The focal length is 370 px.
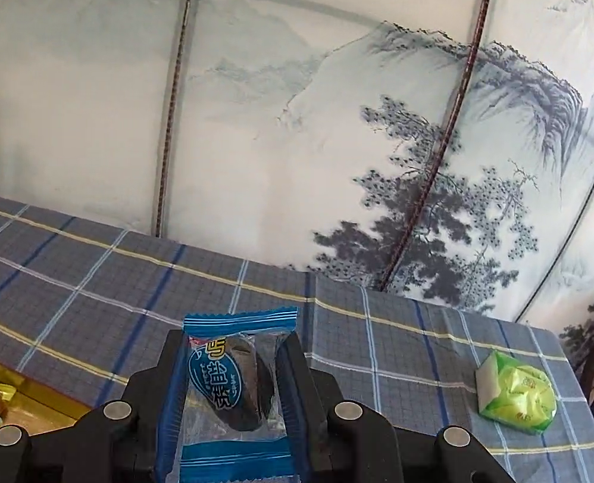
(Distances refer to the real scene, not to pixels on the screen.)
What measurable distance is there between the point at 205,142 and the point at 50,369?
477 mm

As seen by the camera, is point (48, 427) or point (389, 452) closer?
point (389, 452)

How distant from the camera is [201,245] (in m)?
0.767

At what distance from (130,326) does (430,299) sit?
26.49 inches

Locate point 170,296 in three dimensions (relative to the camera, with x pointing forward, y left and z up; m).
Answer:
(0.477, 0.172, -0.077)

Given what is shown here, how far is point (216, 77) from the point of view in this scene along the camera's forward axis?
58.6 cm

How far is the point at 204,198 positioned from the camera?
0.708 metres

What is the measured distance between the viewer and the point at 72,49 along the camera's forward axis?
0.537 m

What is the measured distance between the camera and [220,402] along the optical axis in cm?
10.2

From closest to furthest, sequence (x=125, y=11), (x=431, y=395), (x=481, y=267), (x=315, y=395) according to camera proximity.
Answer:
1. (x=315, y=395)
2. (x=431, y=395)
3. (x=125, y=11)
4. (x=481, y=267)

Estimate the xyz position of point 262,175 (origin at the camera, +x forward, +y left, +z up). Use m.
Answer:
(0.680, 0.064, 0.124)

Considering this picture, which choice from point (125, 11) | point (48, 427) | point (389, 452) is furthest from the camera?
point (125, 11)

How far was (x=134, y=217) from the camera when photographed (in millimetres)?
733

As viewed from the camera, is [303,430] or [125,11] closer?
[303,430]

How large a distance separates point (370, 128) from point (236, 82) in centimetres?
24.8

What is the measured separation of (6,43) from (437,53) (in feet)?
2.808

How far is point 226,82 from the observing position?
1.936ft

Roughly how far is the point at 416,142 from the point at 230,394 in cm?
62.4

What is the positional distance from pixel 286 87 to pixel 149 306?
1.380 ft

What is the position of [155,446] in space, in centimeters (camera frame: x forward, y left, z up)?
(6.6, 2.9, -4.5)

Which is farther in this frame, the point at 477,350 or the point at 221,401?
the point at 477,350

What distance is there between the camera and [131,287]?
1.526 feet

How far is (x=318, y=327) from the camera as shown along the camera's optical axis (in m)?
0.512
